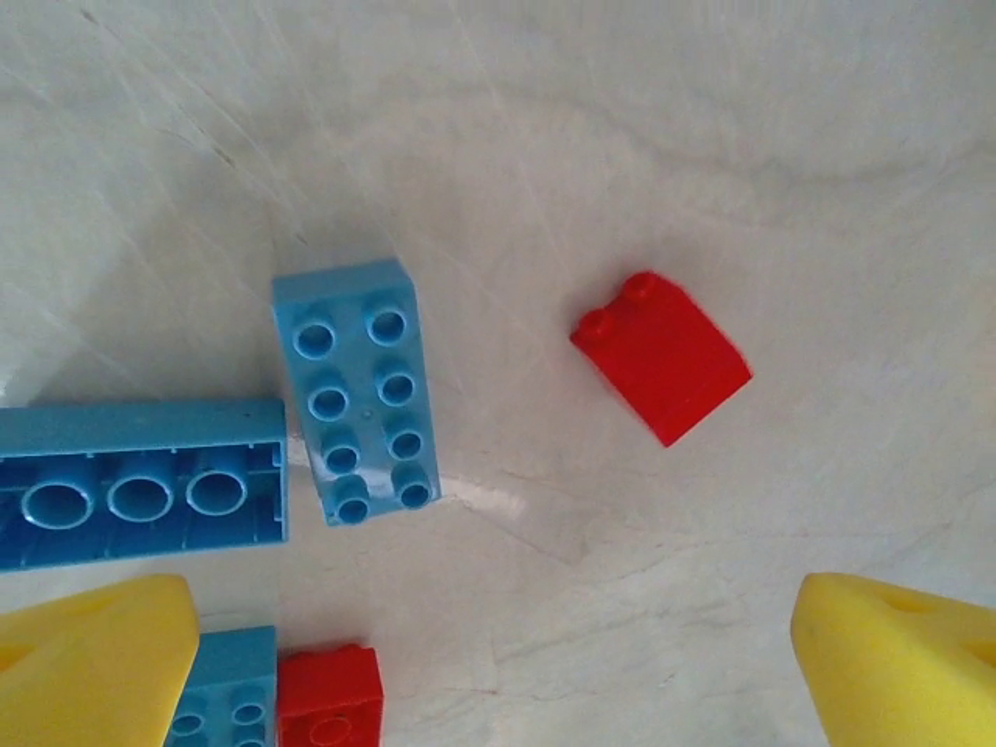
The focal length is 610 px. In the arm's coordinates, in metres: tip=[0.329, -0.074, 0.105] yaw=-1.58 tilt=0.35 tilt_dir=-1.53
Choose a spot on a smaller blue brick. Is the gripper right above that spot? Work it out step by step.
Smaller blue brick: pixel (226, 707)
Spot straight below the gripper: (400, 415)
Offset right in the image ~ -0.055 m
Offset up in the image ~ -0.089 m
Image right, in the arm's axes = (cos(yaw), sin(yaw)) = (cos(-1.58), sin(-1.58)) = (-0.009, -1.000)
Image up, in the arm's axes = (-sin(yaw), cos(yaw)) = (1.000, -0.009)
Move = offset right * image right + offset up * image up = -0.055 * (-0.009, -1.000) + (-0.089) * (1.000, -0.009) = (-0.089, 0.056) m
New position = tip + move = (0.329, -0.074) + (-0.089, 0.056) = (0.240, -0.018) m
Distance to move = sqrt((-0.089)**2 + 0.056**2) = 0.105 m
Lined up (within 0.02 m)? 0.105 >= 0.02, so no
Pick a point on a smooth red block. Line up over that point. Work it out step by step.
Smooth red block: pixel (651, 341)
Spot straight below the gripper: (400, 415)
Offset right in the image ~ 0.070 m
Offset up in the image ~ 0.010 m
Image right, in the arm's axes = (cos(yaw), sin(yaw)) = (cos(-1.58), sin(-1.58)) = (-0.009, -1.000)
Image up, in the arm's axes = (-sin(yaw), cos(yaw)) = (1.000, -0.009)
Move = offset right * image right + offset up * image up = 0.070 * (-0.009, -1.000) + 0.010 * (1.000, -0.009) = (0.009, -0.070) m
New position = tip + move = (0.329, -0.074) + (0.009, -0.070) = (0.338, -0.144) m
Distance to move = sqrt(0.009**2 + (-0.070)**2) = 0.071 m
Lined up to begin with (within 0.02 m)? 0.071 >= 0.02, so no
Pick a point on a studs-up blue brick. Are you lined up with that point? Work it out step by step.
Studs-up blue brick: pixel (347, 322)
Spot straight below the gripper: (400, 415)
Offset right in the image ~ -0.009 m
Offset up in the image ~ 0.025 m
Image right, in the arm's axes = (cos(yaw), sin(yaw)) = (cos(-1.58), sin(-1.58)) = (-0.009, -1.000)
Image up, in the arm's axes = (-sin(yaw), cos(yaw)) = (1.000, -0.009)
Move = offset right * image right + offset up * image up = -0.009 * (-0.009, -1.000) + 0.025 * (1.000, -0.009) = (0.025, 0.009) m
New position = tip + move = (0.329, -0.074) + (0.025, 0.009) = (0.354, -0.065) m
Distance to move = sqrt(0.025**2 + 0.009**2) = 0.027 m
Lined up (within 0.02 m)? 0.027 >= 0.02, so no
